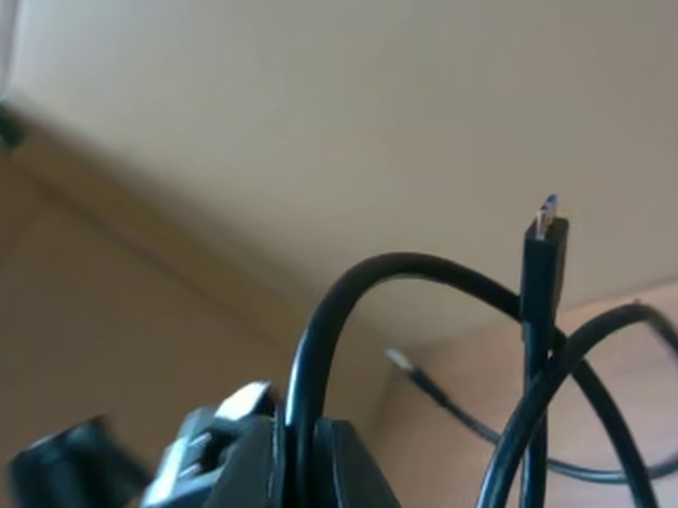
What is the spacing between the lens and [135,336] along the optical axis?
3.321 ft

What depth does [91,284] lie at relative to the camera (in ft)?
3.30

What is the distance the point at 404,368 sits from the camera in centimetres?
113.5

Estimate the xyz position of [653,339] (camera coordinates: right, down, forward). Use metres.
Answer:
(0.313, 0.084, 0.701)

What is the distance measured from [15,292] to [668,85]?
34.09 inches

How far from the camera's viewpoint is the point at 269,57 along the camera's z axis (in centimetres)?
69.7

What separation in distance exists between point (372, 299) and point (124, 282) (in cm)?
37.8

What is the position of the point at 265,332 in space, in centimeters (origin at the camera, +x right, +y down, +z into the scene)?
(-11.7, 12.3, 108.5)

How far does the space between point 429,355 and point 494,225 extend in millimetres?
373

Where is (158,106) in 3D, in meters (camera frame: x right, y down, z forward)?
(-0.235, -0.192, 0.864)

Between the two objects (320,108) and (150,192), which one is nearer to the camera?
(320,108)

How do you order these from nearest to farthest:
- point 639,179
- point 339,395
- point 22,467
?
point 22,467 < point 639,179 < point 339,395

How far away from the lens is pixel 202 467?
365 mm

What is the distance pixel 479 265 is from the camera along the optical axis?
84.9cm

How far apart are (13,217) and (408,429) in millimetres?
660

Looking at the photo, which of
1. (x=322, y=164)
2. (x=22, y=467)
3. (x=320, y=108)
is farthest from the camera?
(x=322, y=164)

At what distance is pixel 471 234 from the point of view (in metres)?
0.81

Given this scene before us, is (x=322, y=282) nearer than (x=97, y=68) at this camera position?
No

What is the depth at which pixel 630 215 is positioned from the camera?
66.8cm

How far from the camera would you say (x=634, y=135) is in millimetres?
583

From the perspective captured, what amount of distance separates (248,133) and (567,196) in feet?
1.25

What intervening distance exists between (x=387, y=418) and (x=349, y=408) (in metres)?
0.07

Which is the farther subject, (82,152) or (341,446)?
(82,152)
